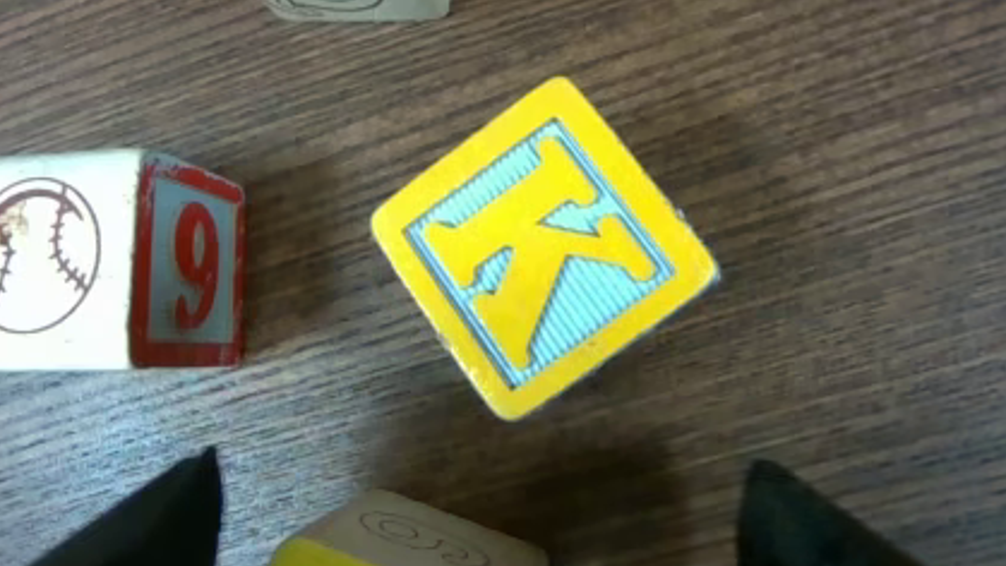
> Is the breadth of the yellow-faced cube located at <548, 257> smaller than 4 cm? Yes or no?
yes
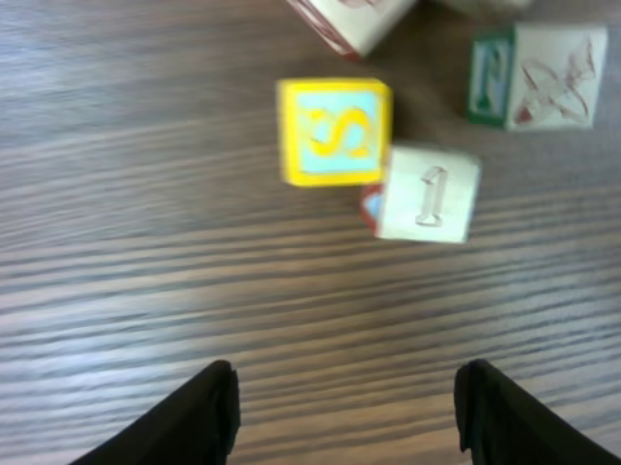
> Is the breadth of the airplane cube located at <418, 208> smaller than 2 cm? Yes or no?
no
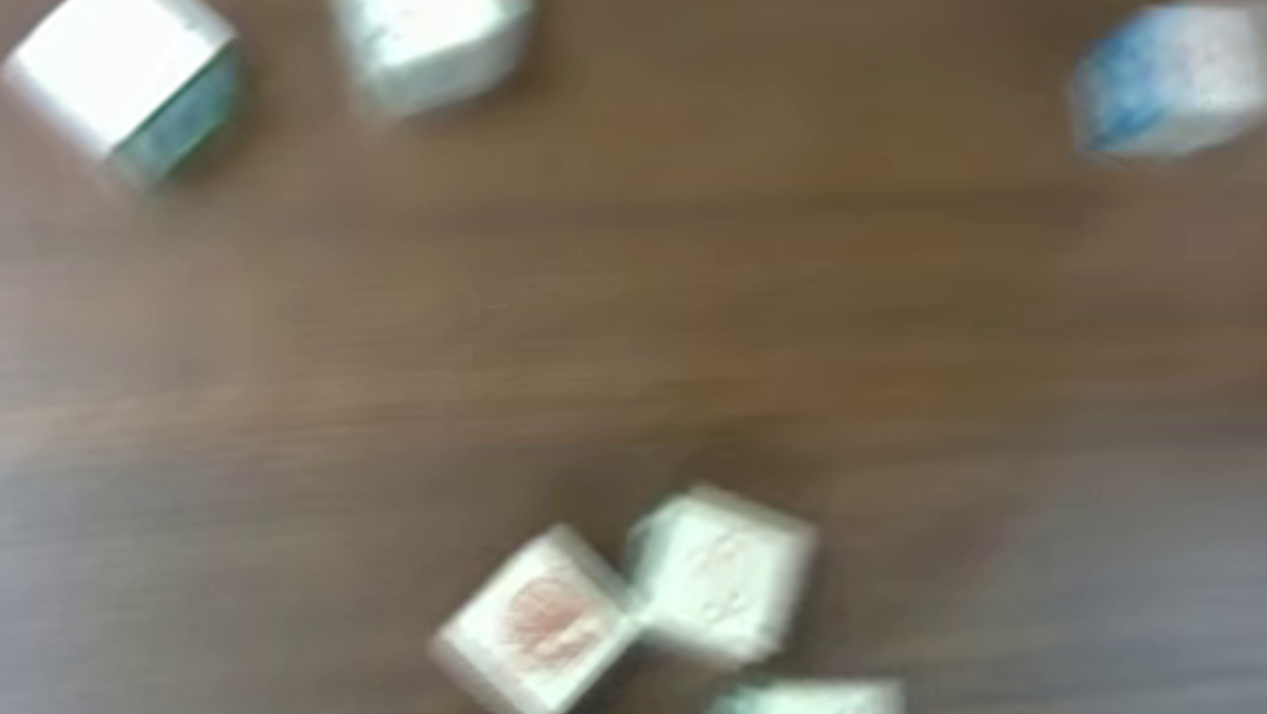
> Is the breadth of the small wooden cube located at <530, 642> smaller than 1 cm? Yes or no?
no
